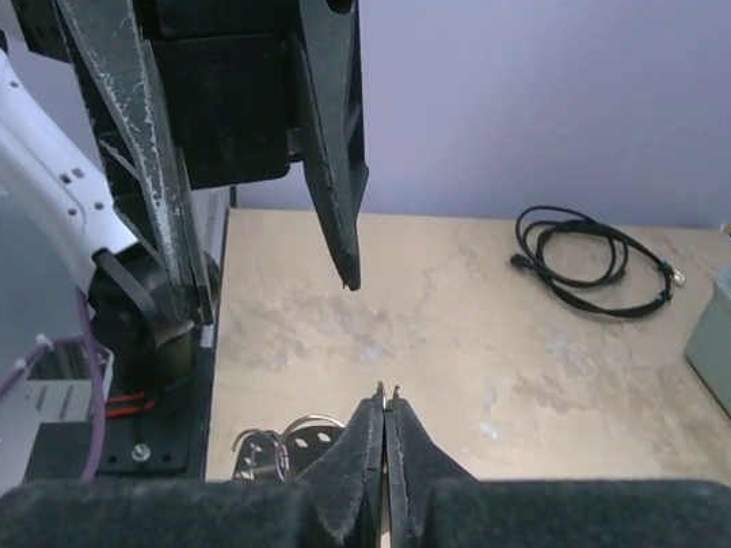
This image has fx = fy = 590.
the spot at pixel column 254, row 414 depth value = 52.0 centimetres
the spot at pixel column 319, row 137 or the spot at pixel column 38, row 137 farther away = the spot at pixel column 38, row 137
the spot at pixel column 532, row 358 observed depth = 60.7 centimetres
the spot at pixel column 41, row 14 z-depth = 29.2 centimetres
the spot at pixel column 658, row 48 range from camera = 68.4 centimetres
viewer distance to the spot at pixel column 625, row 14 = 65.3 centimetres
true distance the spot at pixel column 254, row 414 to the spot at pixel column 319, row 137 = 40.5 centimetres
